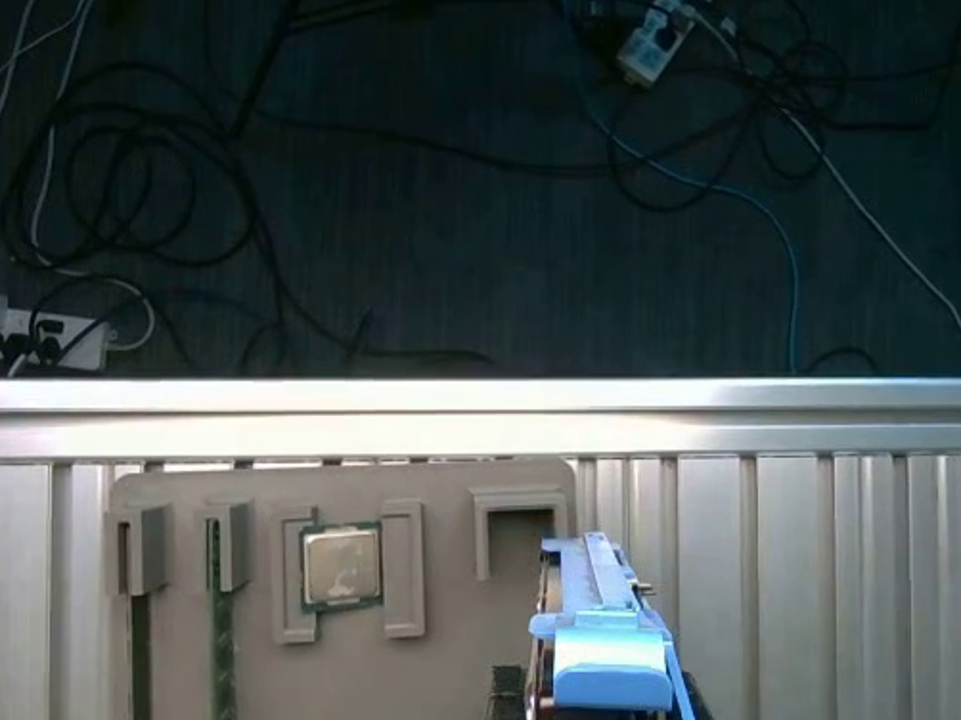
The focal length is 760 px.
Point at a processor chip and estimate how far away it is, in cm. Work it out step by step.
Pixel: (343, 550)
Endpoints: (341, 525), (341, 607)
Apparent size = 607 - 525 = 82 px
Actual size ≈ 3.6 cm
Distance = focal length × actual size / apparent size = 760 × 3.6 / 82 = 33.4 cm
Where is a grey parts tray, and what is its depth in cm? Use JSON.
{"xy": [314, 611], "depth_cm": 33.0}
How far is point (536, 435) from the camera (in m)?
0.360
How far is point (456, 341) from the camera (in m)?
1.169
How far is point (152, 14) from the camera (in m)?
1.141
